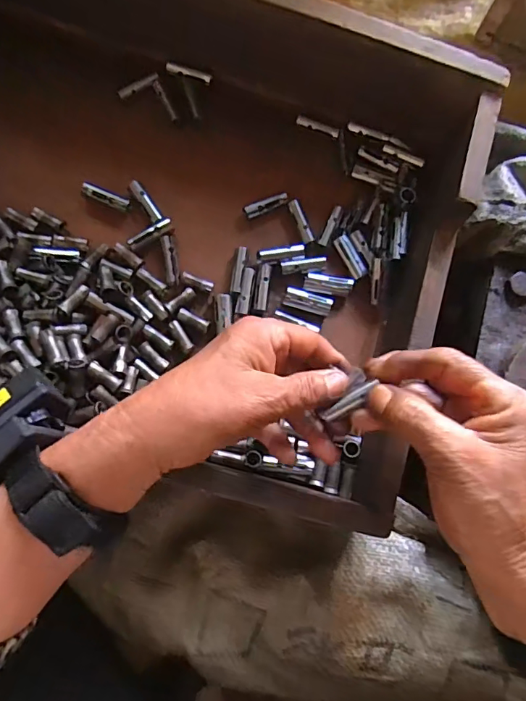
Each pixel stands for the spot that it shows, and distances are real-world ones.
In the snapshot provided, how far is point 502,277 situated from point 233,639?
13.22 inches

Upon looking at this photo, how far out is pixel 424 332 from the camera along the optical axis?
13.19 inches

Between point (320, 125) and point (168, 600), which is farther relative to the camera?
point (320, 125)

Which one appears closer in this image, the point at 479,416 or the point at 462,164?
the point at 479,416

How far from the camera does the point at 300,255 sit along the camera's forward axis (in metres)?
0.379

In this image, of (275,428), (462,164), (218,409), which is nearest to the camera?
(218,409)

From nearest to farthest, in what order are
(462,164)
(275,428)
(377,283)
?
(275,428)
(462,164)
(377,283)

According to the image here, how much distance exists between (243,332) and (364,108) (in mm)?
262

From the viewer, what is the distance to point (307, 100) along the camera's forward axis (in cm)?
40.2

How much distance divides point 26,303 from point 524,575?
1.118ft

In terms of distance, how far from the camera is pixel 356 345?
1.262 ft

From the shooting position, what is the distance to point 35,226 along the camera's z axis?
359 mm

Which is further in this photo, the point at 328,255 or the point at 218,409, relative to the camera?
the point at 328,255

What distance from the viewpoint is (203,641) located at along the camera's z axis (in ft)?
1.110

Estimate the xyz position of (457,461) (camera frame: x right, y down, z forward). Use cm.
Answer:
(9.5, 5.4, 23.4)

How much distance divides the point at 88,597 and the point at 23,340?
192 millimetres

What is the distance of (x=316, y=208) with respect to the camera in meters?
0.388

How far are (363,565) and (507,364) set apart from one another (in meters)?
0.180

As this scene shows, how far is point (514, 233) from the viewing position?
362mm

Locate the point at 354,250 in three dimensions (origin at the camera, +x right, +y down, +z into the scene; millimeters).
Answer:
(74, -81, 385)

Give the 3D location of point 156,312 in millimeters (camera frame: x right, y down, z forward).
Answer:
(-80, -29, 361)

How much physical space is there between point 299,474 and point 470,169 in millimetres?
245

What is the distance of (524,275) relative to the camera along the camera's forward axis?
364 millimetres
